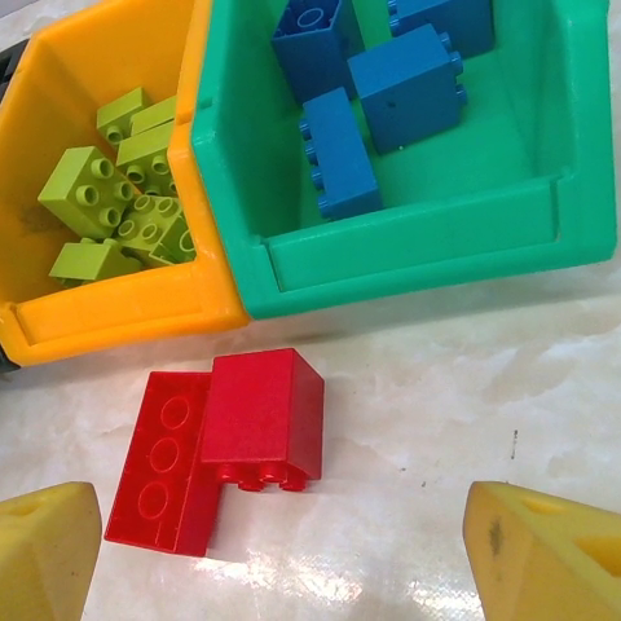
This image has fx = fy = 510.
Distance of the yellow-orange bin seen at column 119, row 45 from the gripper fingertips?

That's about 26.8 centimetres.

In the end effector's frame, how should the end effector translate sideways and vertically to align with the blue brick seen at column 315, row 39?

Go 1.6 centimetres right and 8.6 centimetres up.

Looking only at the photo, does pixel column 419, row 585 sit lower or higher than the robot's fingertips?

Pixel column 419, row 585 is lower in the photo.

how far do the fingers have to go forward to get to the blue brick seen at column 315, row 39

Close to 19.4 centimetres.

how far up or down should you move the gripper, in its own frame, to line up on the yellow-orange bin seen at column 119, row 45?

It's 8.5 centimetres up.

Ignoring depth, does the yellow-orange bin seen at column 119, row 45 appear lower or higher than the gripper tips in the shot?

The yellow-orange bin seen at column 119, row 45 is higher in the shot.

